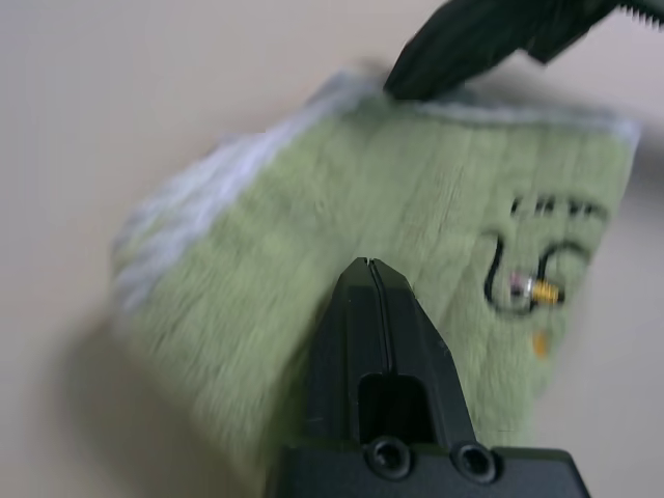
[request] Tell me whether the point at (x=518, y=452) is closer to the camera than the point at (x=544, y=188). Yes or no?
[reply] yes
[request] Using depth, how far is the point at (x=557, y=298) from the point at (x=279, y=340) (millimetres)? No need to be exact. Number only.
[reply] 127
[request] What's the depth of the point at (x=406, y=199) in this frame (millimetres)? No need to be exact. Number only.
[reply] 208
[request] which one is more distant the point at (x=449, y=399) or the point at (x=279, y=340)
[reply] point at (x=279, y=340)
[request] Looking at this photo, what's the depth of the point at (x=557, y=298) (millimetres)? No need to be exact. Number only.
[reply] 186
